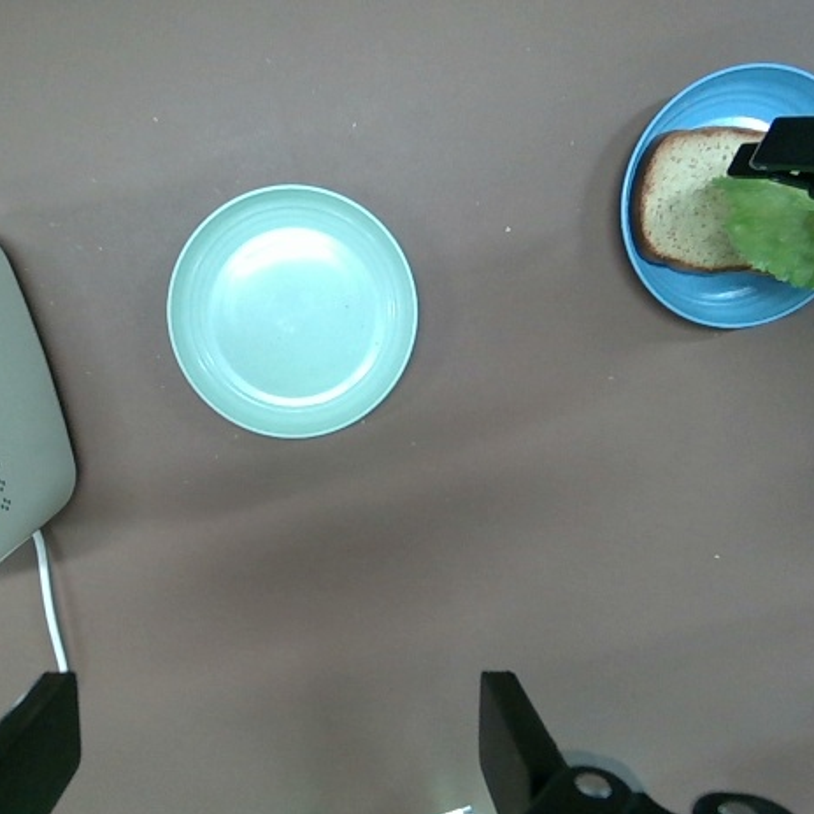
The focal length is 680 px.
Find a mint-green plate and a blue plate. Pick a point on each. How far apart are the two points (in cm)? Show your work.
Mint-green plate: at (293, 293), depth ≈ 55.4 cm
Blue plate: at (746, 95), depth ≈ 52.9 cm
Offset in the image plane ≈ 38.7 cm
Depth offset = 55.4 - 52.9 = 2.5 cm
Total distance = √(offset in the image plane² + depth offset²) = √(38.7² + 2.5²) = 38.8 cm
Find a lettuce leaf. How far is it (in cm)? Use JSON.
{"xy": [772, 228], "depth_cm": 49.8}
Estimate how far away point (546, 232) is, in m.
0.55
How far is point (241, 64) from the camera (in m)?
0.52
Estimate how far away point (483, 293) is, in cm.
56.2
